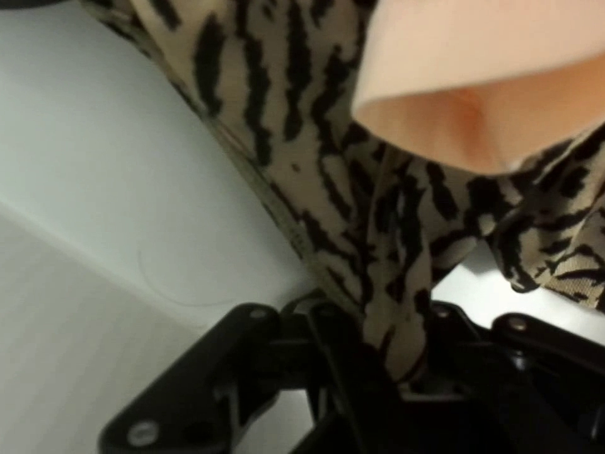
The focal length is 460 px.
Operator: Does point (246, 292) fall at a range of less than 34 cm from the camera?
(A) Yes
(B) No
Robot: A
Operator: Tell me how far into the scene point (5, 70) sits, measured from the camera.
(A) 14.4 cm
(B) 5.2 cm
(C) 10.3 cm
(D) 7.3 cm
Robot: A
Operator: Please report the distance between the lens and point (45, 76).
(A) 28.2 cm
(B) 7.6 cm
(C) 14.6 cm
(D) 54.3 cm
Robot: C
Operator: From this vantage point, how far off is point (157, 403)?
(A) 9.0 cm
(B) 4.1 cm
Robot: A
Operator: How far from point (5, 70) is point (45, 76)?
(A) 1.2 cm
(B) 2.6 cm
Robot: A
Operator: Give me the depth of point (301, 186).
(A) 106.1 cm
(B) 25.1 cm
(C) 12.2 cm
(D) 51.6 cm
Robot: C
